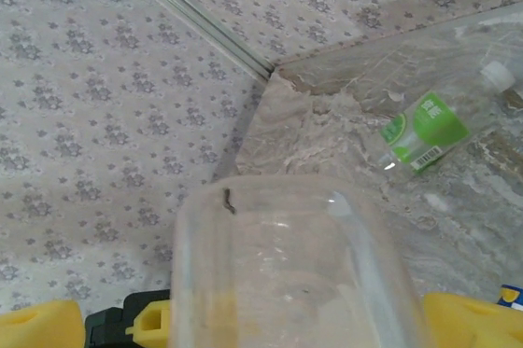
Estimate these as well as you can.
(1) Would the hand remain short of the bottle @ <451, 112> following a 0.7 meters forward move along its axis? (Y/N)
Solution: N.
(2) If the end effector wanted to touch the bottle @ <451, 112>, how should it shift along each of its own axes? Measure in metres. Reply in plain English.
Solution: It's 0.216 meters to the right, 0.030 meters down and 0.303 meters forward.
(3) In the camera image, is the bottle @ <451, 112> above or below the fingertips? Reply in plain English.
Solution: In the camera image, the bottle @ <451, 112> is above the fingertips.
